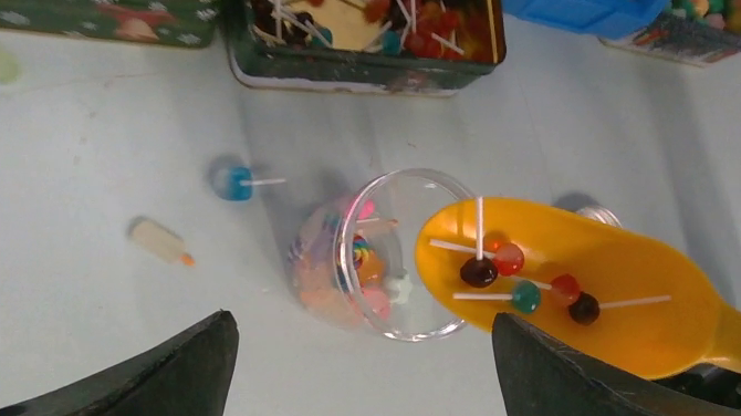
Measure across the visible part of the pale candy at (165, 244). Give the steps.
Actual span ≈ 3.6 cm
Edges: (134, 226), (193, 261)
Span in the image = √((193 − 134)² + (261 − 226)²) = 69 px
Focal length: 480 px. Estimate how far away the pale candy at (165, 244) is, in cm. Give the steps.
Depth = focal length × actual span / span in the image = 480 × 3.6 / 69 = 25.0 cm
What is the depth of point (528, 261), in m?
0.217
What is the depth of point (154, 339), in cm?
26.4
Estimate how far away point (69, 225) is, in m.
0.249
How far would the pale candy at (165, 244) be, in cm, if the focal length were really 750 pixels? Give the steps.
Depth = focal length × actual span / span in the image = 750 × 3.6 / 69 = 39.1 cm
